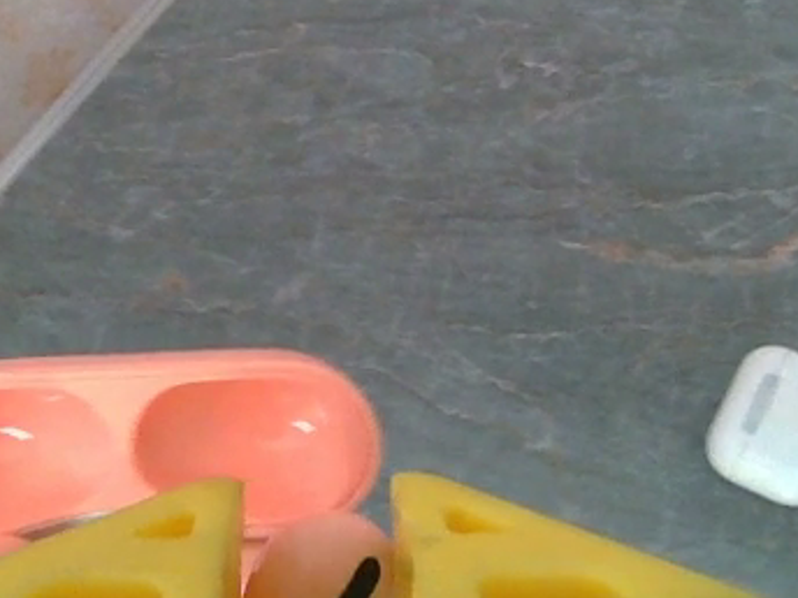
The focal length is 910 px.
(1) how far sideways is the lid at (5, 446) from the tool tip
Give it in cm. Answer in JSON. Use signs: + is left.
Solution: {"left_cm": 3.9}
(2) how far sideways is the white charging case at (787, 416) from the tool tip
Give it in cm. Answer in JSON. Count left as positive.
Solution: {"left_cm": -18.2}
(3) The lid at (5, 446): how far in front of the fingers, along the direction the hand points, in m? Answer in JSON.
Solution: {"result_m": 0.017}
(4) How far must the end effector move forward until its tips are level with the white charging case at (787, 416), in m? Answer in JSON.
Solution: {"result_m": 0.205}
